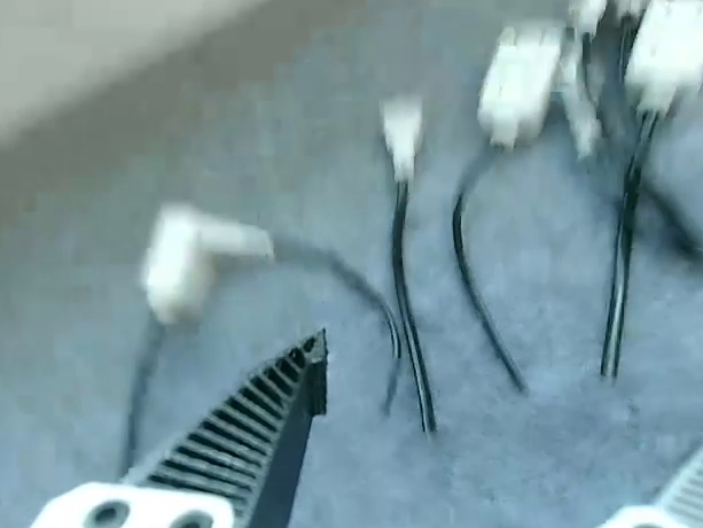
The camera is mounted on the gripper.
Prompt: I need to know which of the spot at pixel [349, 448] and the spot at pixel [196, 510] is farther from the camera. Return JSON.
Response: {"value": "spot at pixel [349, 448]"}

Prompt: Along the viewing direction, how far away is the spot at pixel [149, 82]? In cm, please. Round it. Return JSON.
Response: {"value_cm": 34}

Prompt: Estimate, in the real 3D scene, the distance from the spot at pixel [196, 510] to the spot at pixel [349, 33]. In cm, please. Round it. Return JSON.
Response: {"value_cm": 26}

Prompt: How far is the spot at pixel [611, 481] from me, looking through this camera? In cm, please. Round it. Return JSON.
Response: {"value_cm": 17}

Prompt: How far away from the viewer does the spot at pixel [349, 33] sit? In cm, please. Round it. Return JSON.
Response: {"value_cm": 28}

Prompt: What's the range from the camera to the spot at pixel [309, 257]? In cm, please. Round it. Return JSON.
Response: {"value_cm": 24}

Prompt: Camera-to-spot at pixel [314, 442] range? In cm, please. Round it. Return JSON.
Response: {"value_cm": 21}

